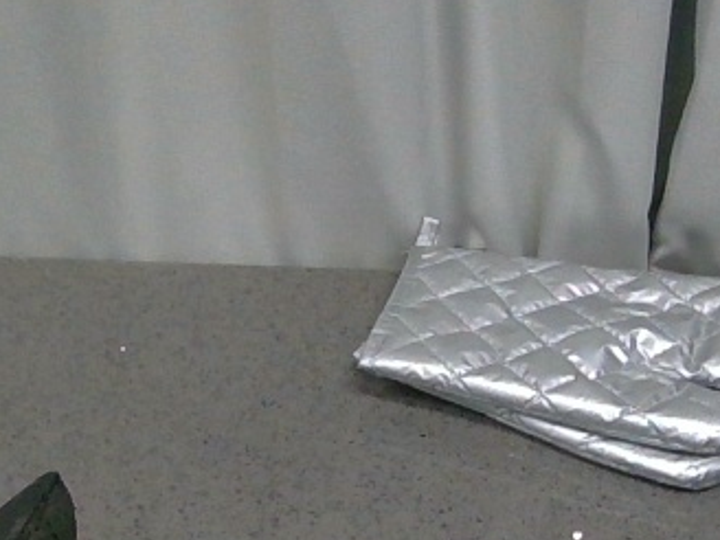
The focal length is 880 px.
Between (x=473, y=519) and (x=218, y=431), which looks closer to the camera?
(x=473, y=519)

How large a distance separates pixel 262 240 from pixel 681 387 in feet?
1.015

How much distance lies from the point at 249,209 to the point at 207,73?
10.0cm

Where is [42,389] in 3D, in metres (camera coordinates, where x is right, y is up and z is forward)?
(-0.191, -0.072, 0.519)

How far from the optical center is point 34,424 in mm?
492

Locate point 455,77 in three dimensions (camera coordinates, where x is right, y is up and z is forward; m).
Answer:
(0.063, 0.126, 0.589)

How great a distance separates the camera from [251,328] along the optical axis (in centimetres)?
58.3

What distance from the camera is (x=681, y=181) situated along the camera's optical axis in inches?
23.93

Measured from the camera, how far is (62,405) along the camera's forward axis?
50.7 cm

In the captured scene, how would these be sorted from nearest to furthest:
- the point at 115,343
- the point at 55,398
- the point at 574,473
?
the point at 574,473 → the point at 55,398 → the point at 115,343

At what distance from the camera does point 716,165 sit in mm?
598

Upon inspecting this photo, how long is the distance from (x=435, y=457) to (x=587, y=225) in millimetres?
233

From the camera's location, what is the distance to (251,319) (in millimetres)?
591

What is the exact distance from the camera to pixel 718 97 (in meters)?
0.575

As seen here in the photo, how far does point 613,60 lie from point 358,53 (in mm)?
161

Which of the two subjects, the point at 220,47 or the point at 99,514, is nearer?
the point at 99,514

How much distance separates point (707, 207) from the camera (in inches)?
24.20

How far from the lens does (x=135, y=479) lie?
456mm

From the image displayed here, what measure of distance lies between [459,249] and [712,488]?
8.87 inches

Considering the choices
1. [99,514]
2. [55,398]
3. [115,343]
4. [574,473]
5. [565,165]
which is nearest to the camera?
[99,514]

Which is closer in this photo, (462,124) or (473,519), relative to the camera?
(473,519)

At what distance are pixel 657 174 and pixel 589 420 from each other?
0.224 metres

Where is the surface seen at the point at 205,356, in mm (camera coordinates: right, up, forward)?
(-98, -55, 552)
